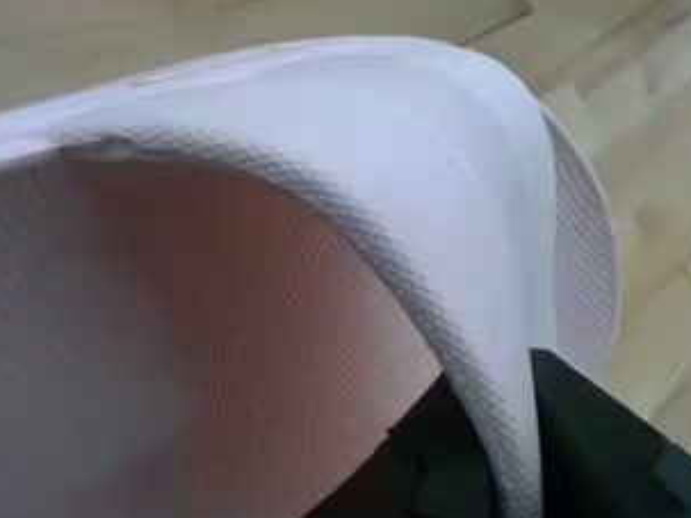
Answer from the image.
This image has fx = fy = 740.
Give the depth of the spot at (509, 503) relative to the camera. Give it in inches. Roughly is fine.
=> 3 in
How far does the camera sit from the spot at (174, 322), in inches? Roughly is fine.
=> 6 in
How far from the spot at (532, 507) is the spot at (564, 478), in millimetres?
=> 4 mm
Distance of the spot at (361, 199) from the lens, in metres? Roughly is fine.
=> 0.07 m
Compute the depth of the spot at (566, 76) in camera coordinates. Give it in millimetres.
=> 461 mm
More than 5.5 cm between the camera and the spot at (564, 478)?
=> yep
